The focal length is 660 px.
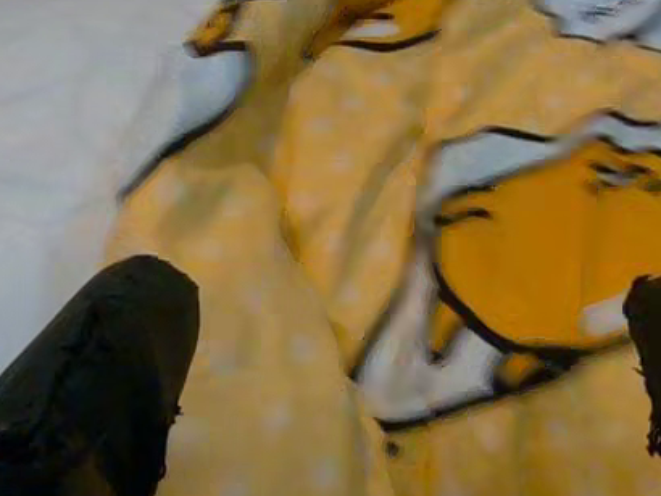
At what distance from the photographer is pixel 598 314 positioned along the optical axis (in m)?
0.271

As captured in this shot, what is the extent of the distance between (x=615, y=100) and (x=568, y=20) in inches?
3.68

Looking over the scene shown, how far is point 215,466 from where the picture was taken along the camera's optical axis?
229mm

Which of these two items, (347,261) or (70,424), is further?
(347,261)

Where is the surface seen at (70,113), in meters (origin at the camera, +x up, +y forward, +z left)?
(0.083, 0.405, 0.160)

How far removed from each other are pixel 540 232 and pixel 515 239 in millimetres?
13

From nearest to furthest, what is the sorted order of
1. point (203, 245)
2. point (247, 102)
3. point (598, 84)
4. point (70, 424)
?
point (70, 424) < point (203, 245) < point (247, 102) < point (598, 84)

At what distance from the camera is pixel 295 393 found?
241mm

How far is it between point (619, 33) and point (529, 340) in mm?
258

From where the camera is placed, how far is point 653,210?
0.300 meters

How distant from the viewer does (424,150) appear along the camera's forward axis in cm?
33.3

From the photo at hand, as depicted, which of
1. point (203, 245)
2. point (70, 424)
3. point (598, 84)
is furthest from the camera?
point (598, 84)

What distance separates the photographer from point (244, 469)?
23.0 centimetres

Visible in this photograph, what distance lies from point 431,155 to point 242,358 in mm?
152

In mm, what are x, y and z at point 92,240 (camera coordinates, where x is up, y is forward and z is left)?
(4, 338, 121)

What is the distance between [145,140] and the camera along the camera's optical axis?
26.5 centimetres

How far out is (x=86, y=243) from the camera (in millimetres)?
338

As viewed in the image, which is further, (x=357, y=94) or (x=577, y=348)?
(x=357, y=94)

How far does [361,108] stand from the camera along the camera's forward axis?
342mm

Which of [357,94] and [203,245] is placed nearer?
[203,245]

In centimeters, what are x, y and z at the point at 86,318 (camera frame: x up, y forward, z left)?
(-0.8, 7.9, 2.9)

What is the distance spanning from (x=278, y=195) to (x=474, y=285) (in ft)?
0.323
